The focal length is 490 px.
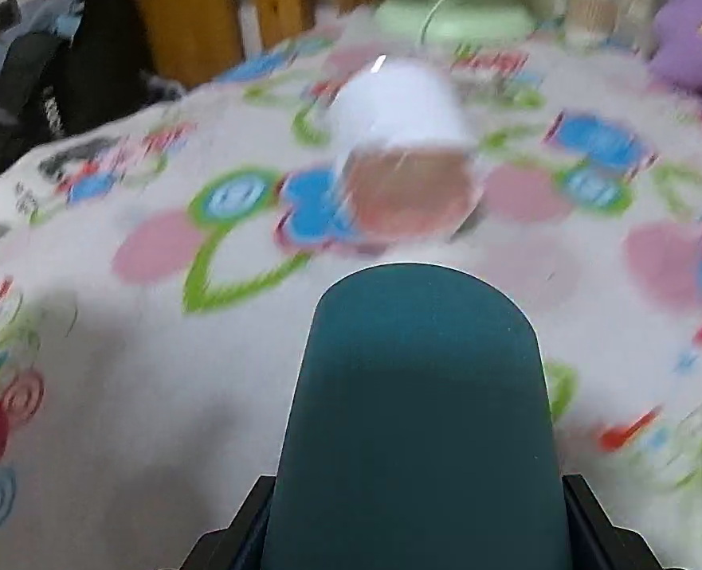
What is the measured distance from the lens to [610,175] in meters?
0.27

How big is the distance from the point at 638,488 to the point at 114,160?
37.6 centimetres

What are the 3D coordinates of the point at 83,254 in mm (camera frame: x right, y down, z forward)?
(-158, -23, 258)

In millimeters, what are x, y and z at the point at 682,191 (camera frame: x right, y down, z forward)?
(204, -67, 255)

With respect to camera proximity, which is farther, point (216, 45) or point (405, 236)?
point (216, 45)

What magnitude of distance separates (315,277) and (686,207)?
221 mm

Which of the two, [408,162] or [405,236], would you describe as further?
[405,236]

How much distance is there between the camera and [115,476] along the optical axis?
16.4 centimetres

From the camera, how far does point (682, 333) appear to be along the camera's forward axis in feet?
0.60

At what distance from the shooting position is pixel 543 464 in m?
0.09

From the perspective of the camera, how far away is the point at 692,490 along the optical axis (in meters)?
0.13

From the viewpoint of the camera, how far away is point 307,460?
0.09 m

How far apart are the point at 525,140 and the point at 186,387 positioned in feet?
0.81

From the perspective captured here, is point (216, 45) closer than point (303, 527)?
No

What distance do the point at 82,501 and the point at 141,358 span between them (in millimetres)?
68

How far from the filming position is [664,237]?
22.5 centimetres

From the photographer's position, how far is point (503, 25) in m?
0.44

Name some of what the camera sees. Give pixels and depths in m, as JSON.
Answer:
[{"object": "floral-cloth-covered counter", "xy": [170, 325], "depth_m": 0.213}]
